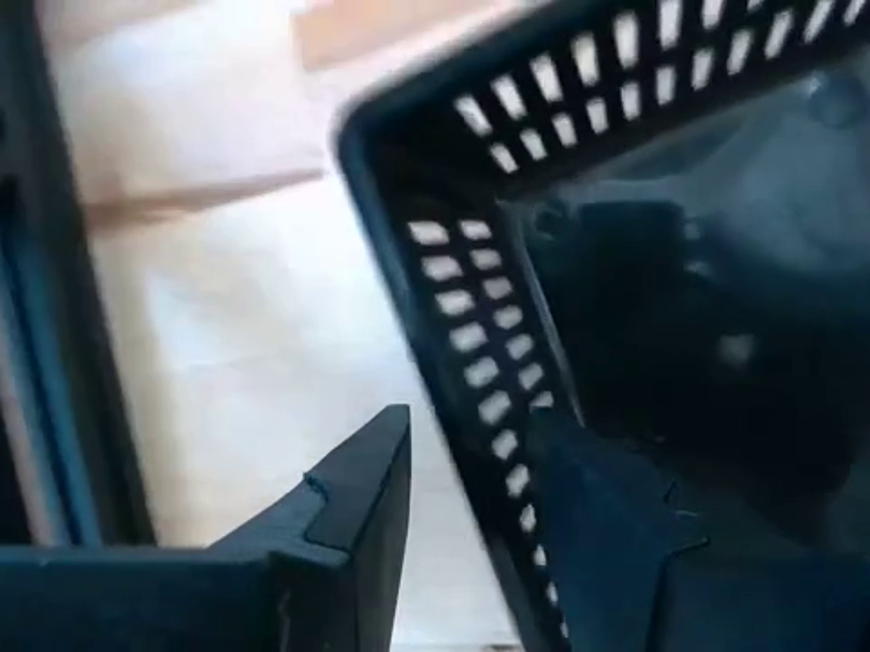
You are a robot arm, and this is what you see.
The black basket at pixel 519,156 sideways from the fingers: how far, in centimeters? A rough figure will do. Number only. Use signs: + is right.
1
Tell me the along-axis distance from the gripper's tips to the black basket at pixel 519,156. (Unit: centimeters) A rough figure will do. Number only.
4
